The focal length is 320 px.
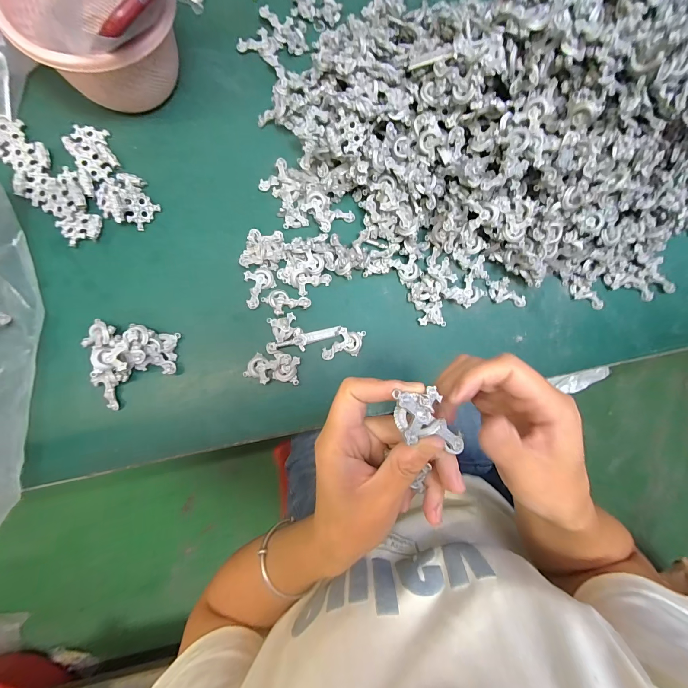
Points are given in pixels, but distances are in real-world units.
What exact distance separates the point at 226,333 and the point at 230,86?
291 mm

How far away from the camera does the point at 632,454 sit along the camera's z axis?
120.2cm

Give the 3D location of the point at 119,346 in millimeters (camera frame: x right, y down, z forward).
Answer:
(-213, 3, 308)

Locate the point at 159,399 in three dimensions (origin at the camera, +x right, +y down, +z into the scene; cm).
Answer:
(-19.0, 5.7, 33.3)

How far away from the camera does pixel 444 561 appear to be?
24.8cm

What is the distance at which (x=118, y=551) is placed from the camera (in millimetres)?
1016

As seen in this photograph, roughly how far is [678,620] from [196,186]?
548 mm

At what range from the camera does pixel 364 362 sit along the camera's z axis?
355 mm

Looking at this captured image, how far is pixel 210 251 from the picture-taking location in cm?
36.2

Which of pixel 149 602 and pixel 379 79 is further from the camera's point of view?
pixel 149 602

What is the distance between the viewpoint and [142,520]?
40.58 inches

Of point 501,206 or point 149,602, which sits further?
point 149,602

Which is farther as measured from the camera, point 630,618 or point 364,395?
point 630,618

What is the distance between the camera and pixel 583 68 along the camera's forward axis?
0.939ft

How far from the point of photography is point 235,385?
341 millimetres

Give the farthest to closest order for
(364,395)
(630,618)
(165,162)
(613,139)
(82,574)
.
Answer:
(82,574), (165,162), (613,139), (630,618), (364,395)

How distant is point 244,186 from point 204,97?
4.68 inches

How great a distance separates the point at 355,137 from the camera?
33.1 cm

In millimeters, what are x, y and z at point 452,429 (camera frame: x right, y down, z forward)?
(60, 47, 180)

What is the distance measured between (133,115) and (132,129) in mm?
16

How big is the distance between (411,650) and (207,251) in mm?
386

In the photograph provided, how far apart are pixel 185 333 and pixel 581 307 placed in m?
0.46

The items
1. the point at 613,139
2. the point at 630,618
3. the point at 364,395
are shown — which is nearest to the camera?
the point at 364,395
